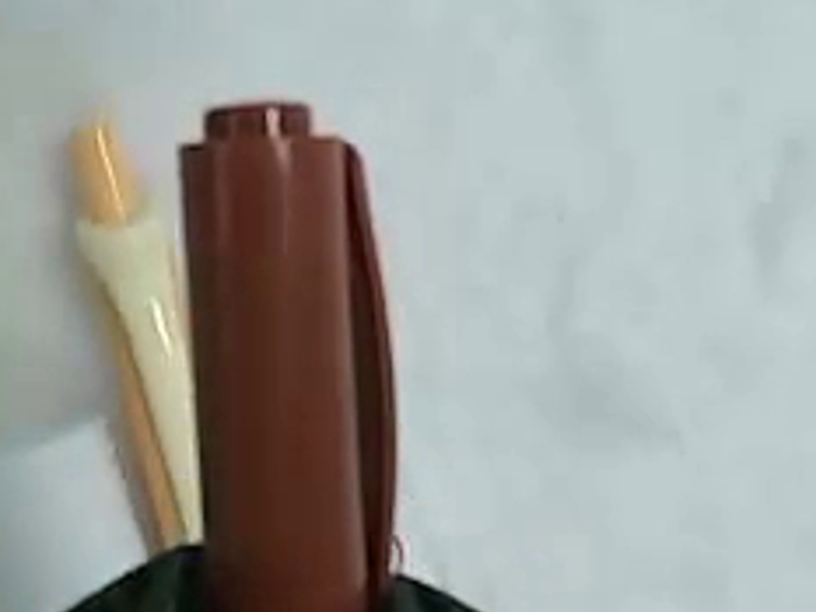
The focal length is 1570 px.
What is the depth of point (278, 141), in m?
0.12
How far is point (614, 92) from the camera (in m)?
0.19
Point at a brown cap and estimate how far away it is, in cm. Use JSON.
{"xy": [285, 281], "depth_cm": 12.5}
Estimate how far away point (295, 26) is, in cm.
19.1
